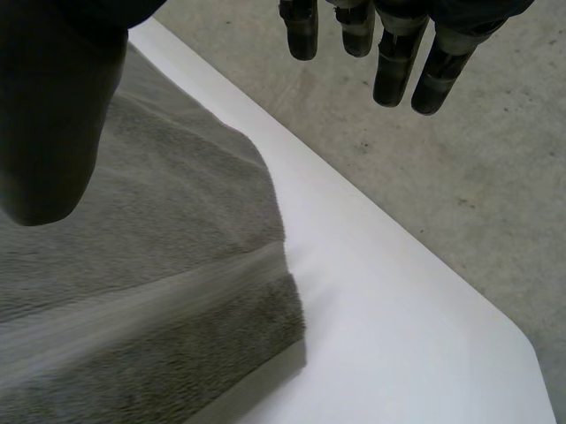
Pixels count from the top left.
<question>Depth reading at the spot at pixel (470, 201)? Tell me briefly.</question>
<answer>Close to 24.2 in.</answer>
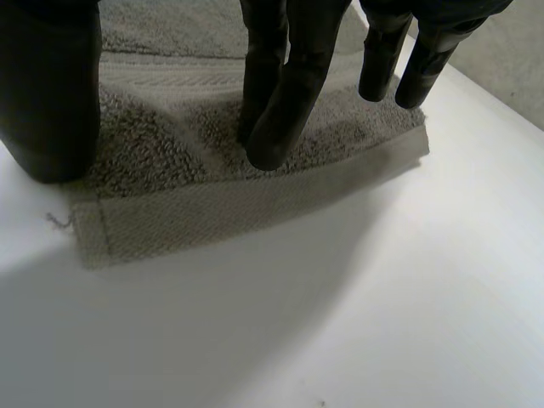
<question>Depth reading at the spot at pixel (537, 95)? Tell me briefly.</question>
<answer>Close to 21.2 in.</answer>
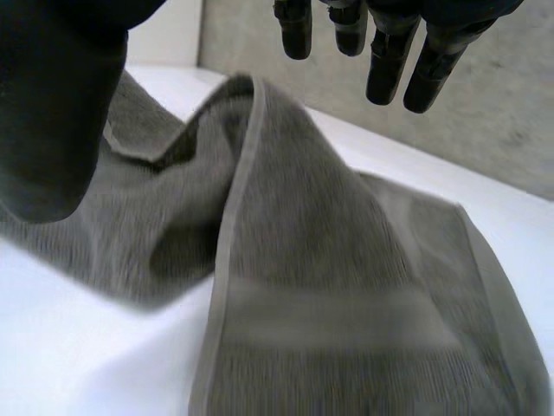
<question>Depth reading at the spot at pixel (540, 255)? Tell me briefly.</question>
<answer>Close to 13.8 in.</answer>
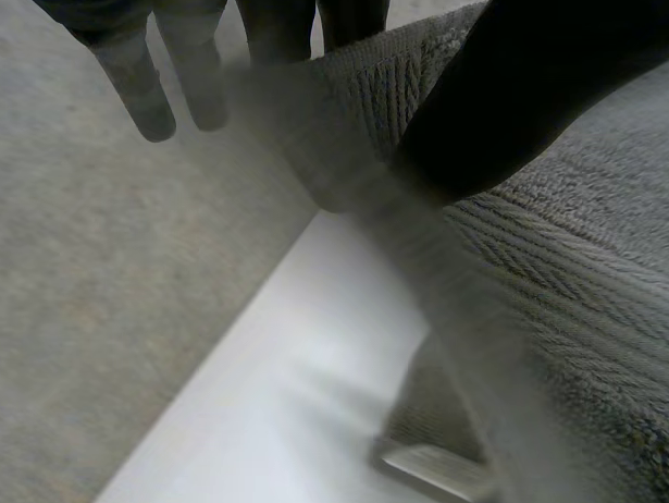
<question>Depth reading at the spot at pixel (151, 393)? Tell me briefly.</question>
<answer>Close to 21.3 in.</answer>
